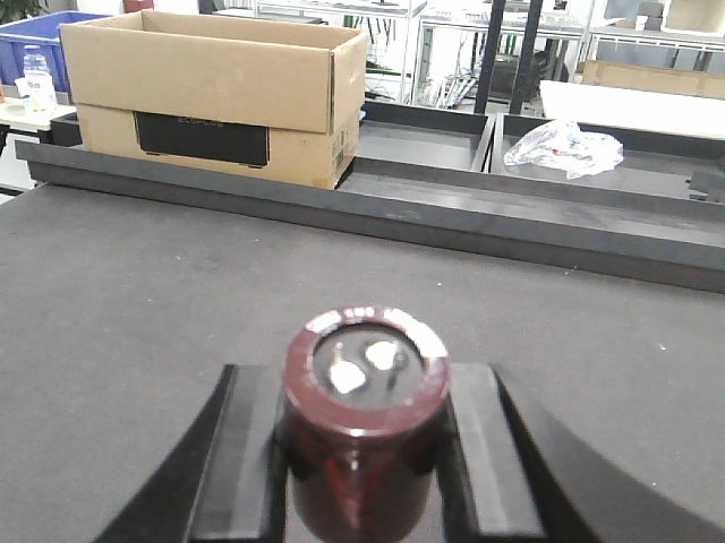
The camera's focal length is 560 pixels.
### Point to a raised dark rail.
(374,216)

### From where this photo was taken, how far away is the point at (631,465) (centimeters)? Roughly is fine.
57 centimeters

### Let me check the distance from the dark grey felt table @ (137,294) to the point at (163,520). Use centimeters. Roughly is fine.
76 centimeters

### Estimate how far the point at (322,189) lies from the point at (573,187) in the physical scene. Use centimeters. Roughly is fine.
52 centimeters

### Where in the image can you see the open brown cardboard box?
(216,95)

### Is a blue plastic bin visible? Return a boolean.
true

